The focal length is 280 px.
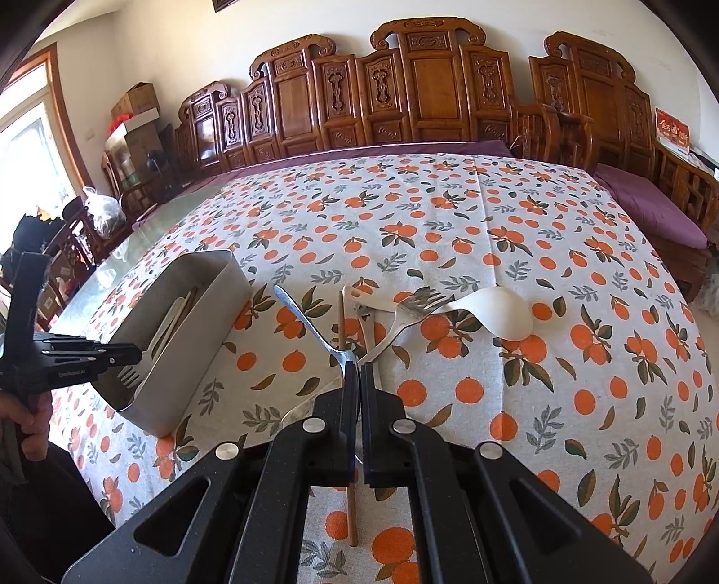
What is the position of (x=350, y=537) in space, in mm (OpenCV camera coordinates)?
(-4, 141, 122)

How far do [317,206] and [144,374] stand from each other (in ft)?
1.191

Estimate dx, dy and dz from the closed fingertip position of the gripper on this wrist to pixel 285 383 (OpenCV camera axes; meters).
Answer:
(-0.060, 0.029, 0.084)

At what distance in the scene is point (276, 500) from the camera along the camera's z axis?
48 mm

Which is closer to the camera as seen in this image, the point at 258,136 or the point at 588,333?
the point at 588,333

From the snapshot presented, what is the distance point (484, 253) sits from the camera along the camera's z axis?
283 mm

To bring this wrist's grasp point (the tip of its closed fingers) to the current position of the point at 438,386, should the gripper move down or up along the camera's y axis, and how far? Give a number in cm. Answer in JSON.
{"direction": "down", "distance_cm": 2.4}

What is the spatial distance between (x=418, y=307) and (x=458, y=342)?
0.051m

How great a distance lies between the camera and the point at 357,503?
0.456ft

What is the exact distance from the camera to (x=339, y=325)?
0.811 ft

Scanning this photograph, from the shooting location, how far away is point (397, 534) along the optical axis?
12.0 cm

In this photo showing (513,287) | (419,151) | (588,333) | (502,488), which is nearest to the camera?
(502,488)

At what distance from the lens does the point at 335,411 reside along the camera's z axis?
0.089 meters

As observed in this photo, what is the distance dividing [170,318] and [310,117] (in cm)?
129.7

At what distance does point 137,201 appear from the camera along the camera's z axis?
1301mm

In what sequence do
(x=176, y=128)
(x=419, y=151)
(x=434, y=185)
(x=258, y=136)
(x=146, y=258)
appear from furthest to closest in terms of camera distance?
(x=176, y=128) > (x=258, y=136) > (x=419, y=151) > (x=146, y=258) > (x=434, y=185)

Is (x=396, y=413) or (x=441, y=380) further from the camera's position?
(x=441, y=380)

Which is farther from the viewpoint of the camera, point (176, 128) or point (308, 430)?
point (176, 128)

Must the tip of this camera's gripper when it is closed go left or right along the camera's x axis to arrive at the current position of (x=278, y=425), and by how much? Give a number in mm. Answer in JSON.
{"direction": "left", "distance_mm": 61}

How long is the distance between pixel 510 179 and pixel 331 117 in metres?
1.066

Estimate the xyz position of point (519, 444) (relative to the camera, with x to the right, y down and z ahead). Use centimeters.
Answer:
(10.7, 9.3, 14.3)

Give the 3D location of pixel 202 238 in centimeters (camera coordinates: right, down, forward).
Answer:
(-30.4, -12.6, 47.0)

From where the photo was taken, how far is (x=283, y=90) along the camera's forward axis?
110.3 centimetres

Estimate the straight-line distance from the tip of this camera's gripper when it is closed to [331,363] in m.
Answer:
0.094

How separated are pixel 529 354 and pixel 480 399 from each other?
0.059m

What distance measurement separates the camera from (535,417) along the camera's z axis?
0.152 metres

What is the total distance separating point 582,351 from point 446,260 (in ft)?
0.555
